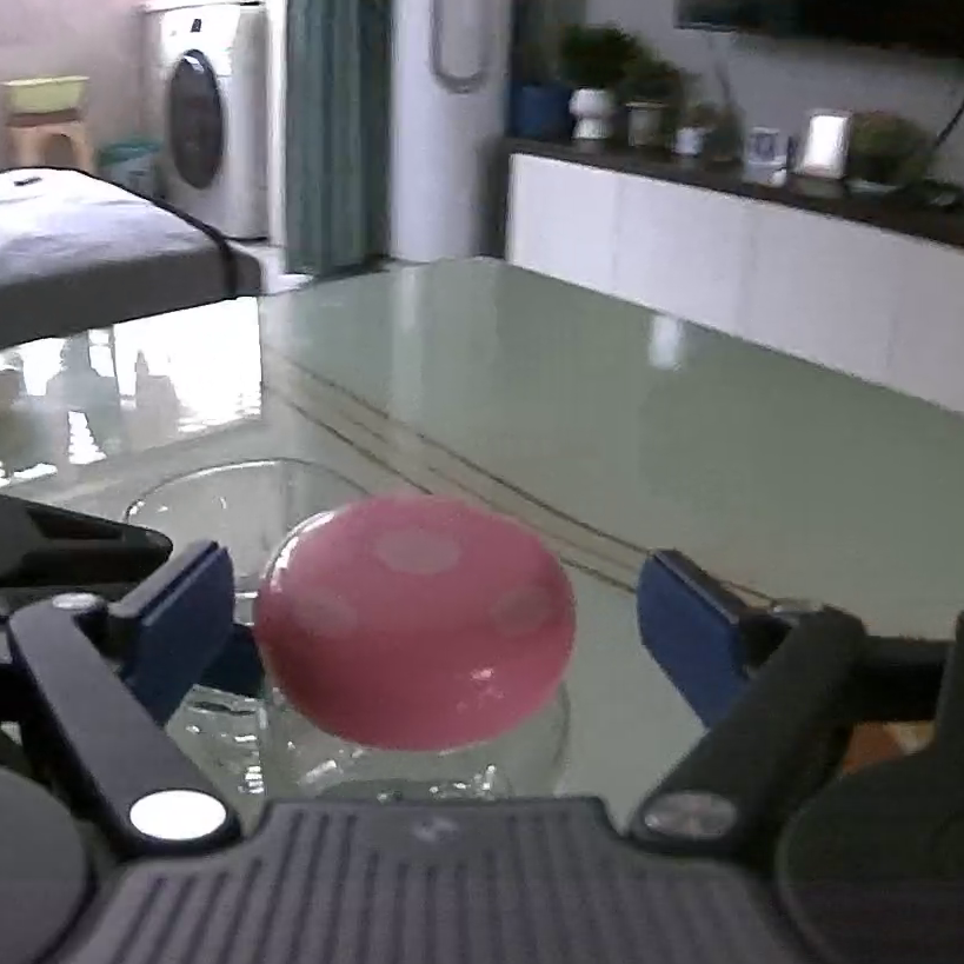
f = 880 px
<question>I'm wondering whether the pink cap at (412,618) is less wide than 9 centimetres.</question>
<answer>yes</answer>
